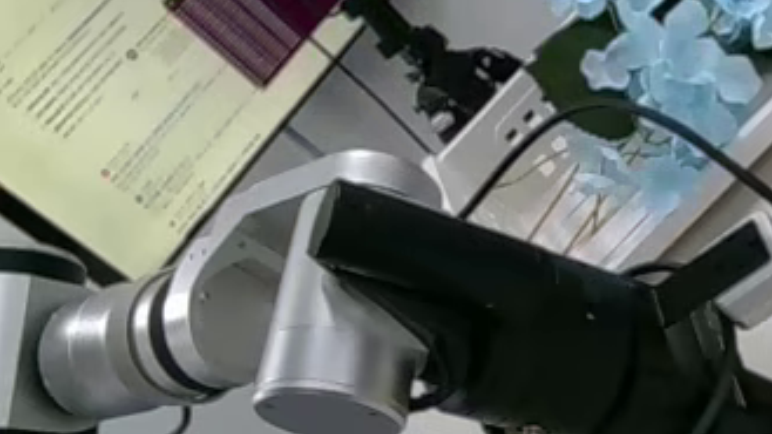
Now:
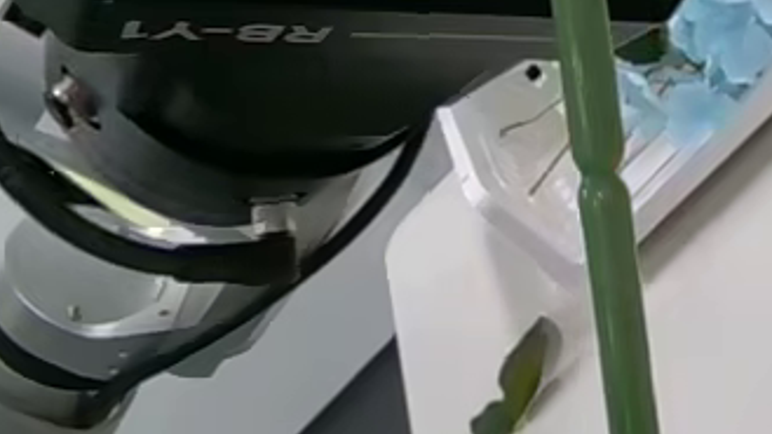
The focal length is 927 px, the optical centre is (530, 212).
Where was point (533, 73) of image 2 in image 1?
[511, 135]
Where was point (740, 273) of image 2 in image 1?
hidden
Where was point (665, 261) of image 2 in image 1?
hidden
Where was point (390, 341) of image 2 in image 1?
hidden
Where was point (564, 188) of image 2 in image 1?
[544, 246]
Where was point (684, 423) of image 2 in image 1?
out of view
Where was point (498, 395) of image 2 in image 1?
out of view
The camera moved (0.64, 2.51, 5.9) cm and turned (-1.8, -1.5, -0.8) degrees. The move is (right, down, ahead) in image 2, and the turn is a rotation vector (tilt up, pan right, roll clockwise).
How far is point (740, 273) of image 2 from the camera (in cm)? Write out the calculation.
Same point in image 1: hidden, so can't triangulate
Depth ≈ 56.8 cm
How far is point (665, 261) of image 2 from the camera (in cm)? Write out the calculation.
Same point in image 1: hidden, so can't triangulate
Depth ≈ 63.3 cm
